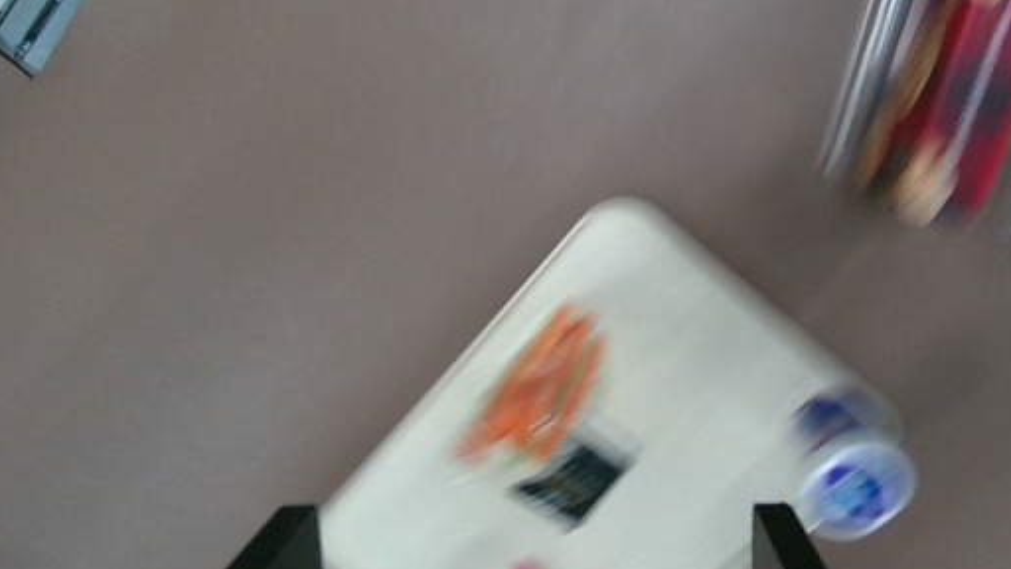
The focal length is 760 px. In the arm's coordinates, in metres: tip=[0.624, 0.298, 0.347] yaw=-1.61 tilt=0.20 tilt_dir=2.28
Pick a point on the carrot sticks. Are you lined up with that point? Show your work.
Carrot sticks: at (538, 380)
Going straight down, the gripper lands at: (656, 192)
Gap right in the image ≈ -0.082 m
Gap up in the image ≈ -0.132 m
Image right, in the arm's axes = (cos(yaw), sin(yaw)) = (cos(-1.61), sin(-1.61)) = (-0.039, -0.999)
Image up, in the arm's axes = (-sin(yaw), cos(yaw)) = (0.999, -0.039)
Move = gap right × image right + gap up × image up = -0.082 × (-0.039, -0.999) + (-0.132) × (0.999, -0.039) = (-0.129, 0.087) m
New position = tip + move = (0.624, 0.298) + (-0.129, 0.087) = (0.495, 0.385) m
Length of the move = √((-0.129)² + 0.087²) = 0.156 m
Lined up (within 0.02 m)? 0.156 ≥ 0.02, so no
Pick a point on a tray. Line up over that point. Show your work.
Tray: at (699, 350)
Going straight down, the gripper lands at: (656, 192)
Gap right in the image ≈ 0.030 m
Gap up in the image ≈ -0.108 m
Image right, in the arm's axes = (cos(yaw), sin(yaw)) = (cos(-1.61), sin(-1.61)) = (-0.039, -0.999)
Image up, in the arm's axes = (-sin(yaw), cos(yaw)) = (0.999, -0.039)
Move = gap right × image right + gap up × image up = 0.030 × (-0.039, -0.999) + (-0.108) × (0.999, -0.039) = (-0.109, -0.026) m
New position = tip + move = (0.624, 0.298) + (-0.109, -0.026) = (0.515, 0.272) m
Length of the move = √((-0.109)² + (-0.026)²) = 0.112 m
Already lined up (within 0.02 m)? 0.112 ≥ 0.02, so no
